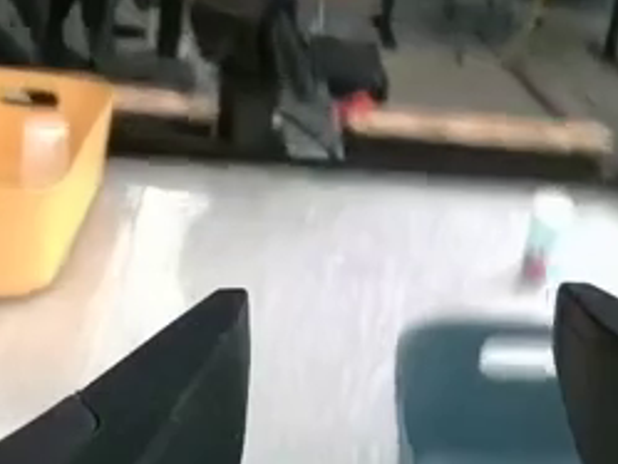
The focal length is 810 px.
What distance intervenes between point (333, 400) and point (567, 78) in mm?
3872

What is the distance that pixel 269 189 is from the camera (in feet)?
2.23

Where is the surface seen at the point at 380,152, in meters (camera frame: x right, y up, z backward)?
(0.067, 0.073, -0.736)

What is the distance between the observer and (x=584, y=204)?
2.352ft

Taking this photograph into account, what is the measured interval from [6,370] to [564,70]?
4.04 meters

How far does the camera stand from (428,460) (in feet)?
1.30

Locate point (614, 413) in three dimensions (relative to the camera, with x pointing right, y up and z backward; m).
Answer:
(0.034, -0.020, -0.089)

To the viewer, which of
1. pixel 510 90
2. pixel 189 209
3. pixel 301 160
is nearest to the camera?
pixel 189 209

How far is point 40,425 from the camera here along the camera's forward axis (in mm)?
70

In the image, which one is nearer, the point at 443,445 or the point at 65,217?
the point at 443,445

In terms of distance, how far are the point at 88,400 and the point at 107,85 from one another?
584 millimetres

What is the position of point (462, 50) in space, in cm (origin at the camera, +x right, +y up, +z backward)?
(78.3, 91.8, -403.2)

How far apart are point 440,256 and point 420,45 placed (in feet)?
11.84

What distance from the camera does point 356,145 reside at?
0.74 meters

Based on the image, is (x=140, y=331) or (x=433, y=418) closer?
(x=433, y=418)

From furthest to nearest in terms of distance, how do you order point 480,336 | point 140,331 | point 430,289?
point 430,289
point 140,331
point 480,336

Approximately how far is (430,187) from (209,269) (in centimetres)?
25.1

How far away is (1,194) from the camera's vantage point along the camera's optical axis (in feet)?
1.45

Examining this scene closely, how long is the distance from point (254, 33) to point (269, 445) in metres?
0.35

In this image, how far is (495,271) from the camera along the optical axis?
590 millimetres

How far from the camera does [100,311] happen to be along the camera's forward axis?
49.7cm

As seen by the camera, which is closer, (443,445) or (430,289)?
(443,445)

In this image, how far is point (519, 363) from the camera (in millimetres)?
390
